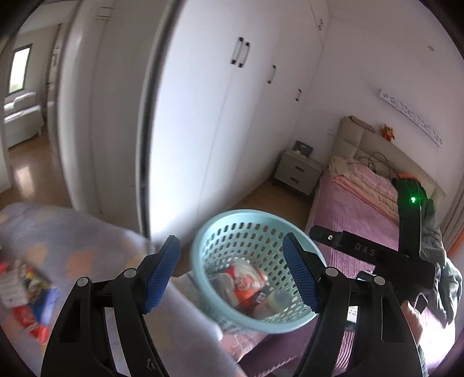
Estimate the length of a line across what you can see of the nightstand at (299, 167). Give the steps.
Physical span ≈ 37.5 cm
Edge pixels: (291, 186), (305, 157)
Span in the image = sqrt((305 - 291)^2 + (186 - 157)^2) = 32 px
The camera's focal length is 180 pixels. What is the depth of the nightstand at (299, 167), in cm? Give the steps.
Depth = focal length * physical span / span in the image = 180 * 37.5 / 32 = 210.9 cm
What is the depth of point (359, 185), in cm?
124.8
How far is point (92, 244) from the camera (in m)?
0.186
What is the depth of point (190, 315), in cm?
16.9
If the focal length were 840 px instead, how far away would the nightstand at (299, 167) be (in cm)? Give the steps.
Depth = focal length * physical span / span in the image = 840 * 37.5 / 32 = 984.4 cm
